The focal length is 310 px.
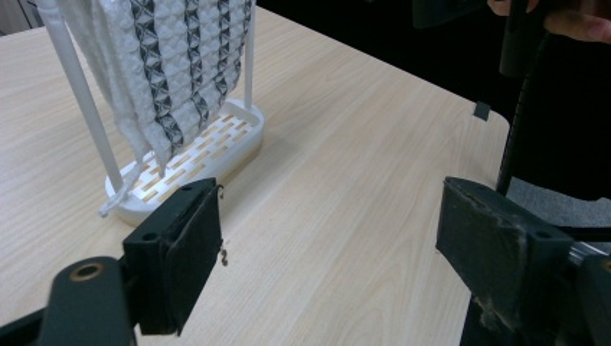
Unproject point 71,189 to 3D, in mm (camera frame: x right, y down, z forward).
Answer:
(-198, 14, 262)

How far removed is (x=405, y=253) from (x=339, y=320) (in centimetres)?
8.9

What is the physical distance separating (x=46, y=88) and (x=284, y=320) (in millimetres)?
352

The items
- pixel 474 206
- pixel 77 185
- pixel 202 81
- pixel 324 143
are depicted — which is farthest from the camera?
pixel 324 143

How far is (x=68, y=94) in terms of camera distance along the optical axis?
0.339 m

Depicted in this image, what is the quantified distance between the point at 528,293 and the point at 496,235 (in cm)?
1.3

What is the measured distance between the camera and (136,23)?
0.147m

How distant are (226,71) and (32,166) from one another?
19.3 cm

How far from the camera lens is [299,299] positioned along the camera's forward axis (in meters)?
0.234

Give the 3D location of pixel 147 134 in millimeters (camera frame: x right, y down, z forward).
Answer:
(-90, -22, 177)

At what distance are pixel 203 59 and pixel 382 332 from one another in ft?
0.750

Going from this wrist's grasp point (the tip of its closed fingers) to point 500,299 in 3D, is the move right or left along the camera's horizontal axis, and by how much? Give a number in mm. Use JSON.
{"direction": "right", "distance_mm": 34}

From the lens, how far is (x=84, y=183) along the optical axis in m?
0.268

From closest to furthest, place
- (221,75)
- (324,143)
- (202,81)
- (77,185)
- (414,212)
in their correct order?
(202,81) → (221,75) → (77,185) → (414,212) → (324,143)

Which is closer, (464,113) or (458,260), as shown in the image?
(458,260)

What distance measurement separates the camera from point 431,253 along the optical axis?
284 mm

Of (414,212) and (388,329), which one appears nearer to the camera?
(388,329)

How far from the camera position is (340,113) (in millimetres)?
403

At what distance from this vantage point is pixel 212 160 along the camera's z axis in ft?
0.967

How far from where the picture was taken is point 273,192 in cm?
29.8

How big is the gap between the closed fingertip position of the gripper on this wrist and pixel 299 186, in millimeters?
195

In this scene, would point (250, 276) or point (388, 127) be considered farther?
point (388, 127)

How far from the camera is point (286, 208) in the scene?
0.288 metres

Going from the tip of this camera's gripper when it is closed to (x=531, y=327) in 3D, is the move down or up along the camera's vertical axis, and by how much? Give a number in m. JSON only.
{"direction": "down", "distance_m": 0.025}

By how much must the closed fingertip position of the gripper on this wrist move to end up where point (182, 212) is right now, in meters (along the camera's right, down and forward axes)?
(-0.038, 0.002, -0.041)

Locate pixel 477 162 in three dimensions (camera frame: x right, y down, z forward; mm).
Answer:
(213, -14, 386)

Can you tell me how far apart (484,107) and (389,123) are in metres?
0.183
